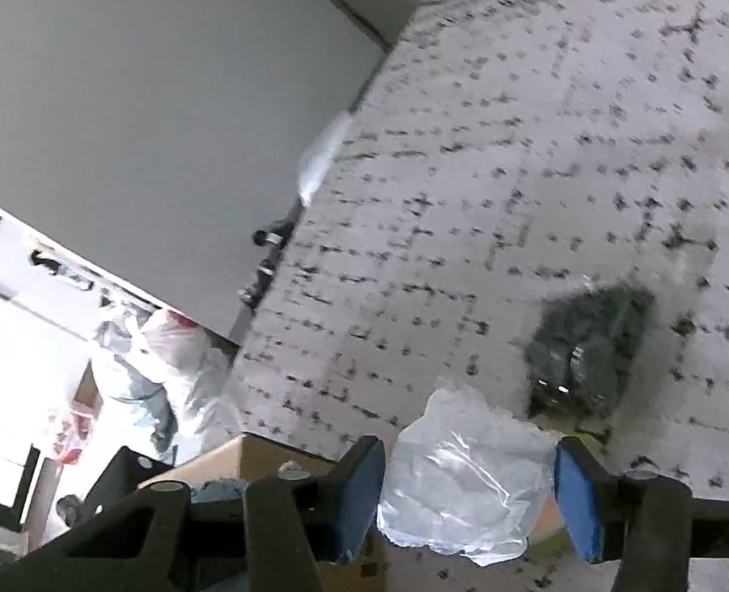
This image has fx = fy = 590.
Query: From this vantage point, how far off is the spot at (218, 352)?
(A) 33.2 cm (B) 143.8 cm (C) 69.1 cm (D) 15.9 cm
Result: (B) 143.8 cm
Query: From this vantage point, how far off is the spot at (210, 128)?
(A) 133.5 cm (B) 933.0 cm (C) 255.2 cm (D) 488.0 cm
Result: (A) 133.5 cm
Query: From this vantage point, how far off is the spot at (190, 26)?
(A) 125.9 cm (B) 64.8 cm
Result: (A) 125.9 cm
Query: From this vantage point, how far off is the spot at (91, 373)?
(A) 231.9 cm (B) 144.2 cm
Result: (A) 231.9 cm
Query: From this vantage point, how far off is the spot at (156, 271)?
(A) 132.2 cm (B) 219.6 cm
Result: (A) 132.2 cm
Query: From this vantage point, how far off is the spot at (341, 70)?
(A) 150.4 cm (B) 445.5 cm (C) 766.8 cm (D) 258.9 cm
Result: (A) 150.4 cm
